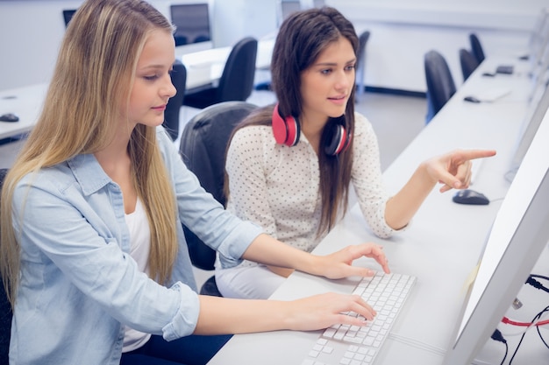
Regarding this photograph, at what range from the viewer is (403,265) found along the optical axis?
3.62 feet

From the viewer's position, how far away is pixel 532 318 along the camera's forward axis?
0.93 metres

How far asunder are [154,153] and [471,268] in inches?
27.5

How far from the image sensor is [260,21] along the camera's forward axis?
534 cm

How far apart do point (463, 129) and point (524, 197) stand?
162 cm

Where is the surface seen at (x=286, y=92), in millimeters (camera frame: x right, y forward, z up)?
(29, 1294, 223)

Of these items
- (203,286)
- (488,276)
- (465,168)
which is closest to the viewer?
(488,276)

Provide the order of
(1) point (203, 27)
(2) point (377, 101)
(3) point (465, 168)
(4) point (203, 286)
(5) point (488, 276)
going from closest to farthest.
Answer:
(5) point (488, 276) → (3) point (465, 168) → (4) point (203, 286) → (1) point (203, 27) → (2) point (377, 101)

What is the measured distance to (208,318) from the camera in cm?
88

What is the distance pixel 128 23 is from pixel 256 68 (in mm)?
2874

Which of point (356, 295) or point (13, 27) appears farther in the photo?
point (13, 27)

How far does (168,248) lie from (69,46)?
435 millimetres

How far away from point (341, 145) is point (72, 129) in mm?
671

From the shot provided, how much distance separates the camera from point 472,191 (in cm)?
146

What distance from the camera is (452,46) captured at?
5.43 meters

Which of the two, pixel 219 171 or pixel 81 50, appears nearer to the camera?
pixel 81 50

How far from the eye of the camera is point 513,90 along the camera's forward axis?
9.73ft

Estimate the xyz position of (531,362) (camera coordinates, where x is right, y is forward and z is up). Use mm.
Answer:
(397, 810, -279)

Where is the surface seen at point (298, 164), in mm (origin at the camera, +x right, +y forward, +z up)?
(62, 1348, 45)

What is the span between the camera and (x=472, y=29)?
5289 millimetres

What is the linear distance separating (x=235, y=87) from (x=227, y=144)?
1.95 meters

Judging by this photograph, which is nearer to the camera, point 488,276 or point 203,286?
point 488,276

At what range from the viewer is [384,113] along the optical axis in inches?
198
